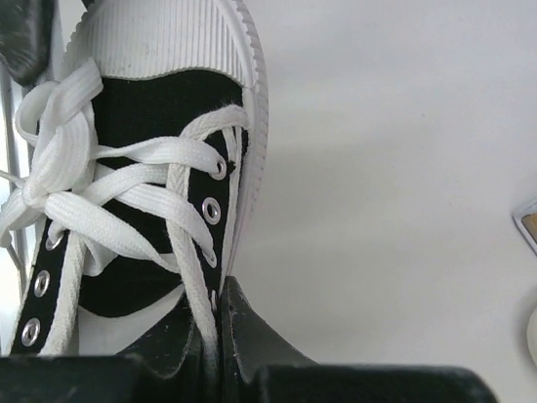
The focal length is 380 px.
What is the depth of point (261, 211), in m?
0.329
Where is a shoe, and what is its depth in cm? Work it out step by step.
Position in the image: (147, 134)
Endpoints: (31, 168), (257, 189)
Span in pixels = √((257 - 31)² + (189 - 168)²) = 227 px
Physical span ≈ 8.2 cm
Distance = focal length · physical span / span in pixels = 380 · 8.2 / 227 = 13.7 cm
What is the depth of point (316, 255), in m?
0.323
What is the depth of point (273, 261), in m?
0.323
